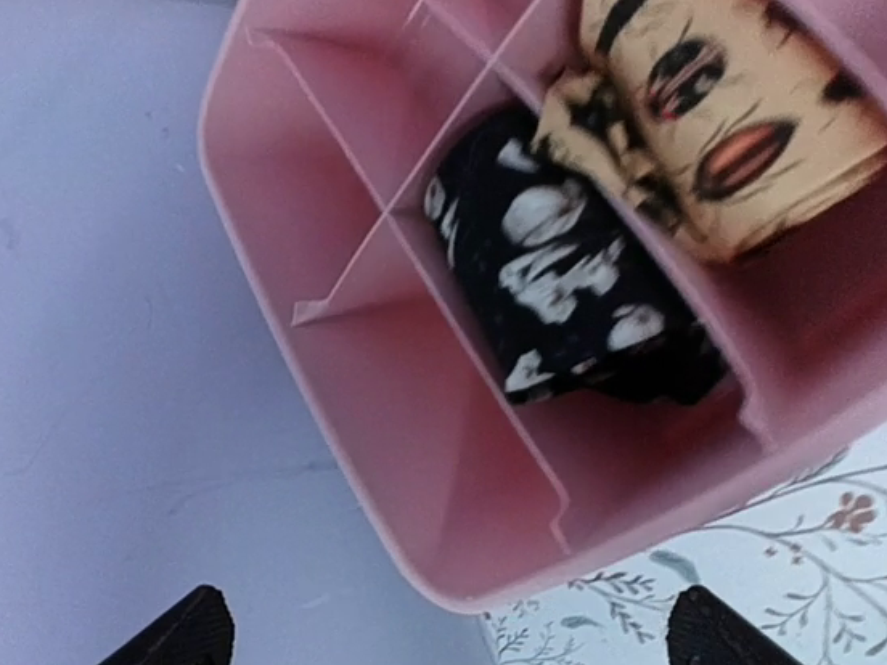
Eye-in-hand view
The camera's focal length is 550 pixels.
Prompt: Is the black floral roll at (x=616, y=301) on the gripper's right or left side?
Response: right

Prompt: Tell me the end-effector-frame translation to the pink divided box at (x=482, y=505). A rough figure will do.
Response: right 0.01 meters, down 0.04 meters, forward 0.08 meters

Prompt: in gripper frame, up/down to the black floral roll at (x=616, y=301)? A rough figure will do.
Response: up 0.05 meters

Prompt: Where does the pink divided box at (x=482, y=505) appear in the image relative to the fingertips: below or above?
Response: above

